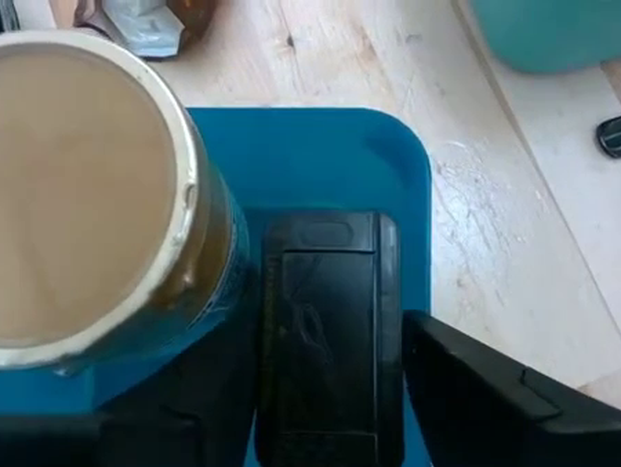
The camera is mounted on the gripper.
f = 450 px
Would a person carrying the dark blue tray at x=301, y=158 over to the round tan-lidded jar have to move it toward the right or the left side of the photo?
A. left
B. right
A

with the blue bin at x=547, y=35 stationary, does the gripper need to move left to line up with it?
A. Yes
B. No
B

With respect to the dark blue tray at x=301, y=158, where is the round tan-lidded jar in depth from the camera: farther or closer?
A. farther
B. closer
B

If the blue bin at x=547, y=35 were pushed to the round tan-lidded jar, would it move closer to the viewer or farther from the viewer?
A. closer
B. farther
A

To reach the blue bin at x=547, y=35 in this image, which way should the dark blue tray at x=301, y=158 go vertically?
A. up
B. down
A

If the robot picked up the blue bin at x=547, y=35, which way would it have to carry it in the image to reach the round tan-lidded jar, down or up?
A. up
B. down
B

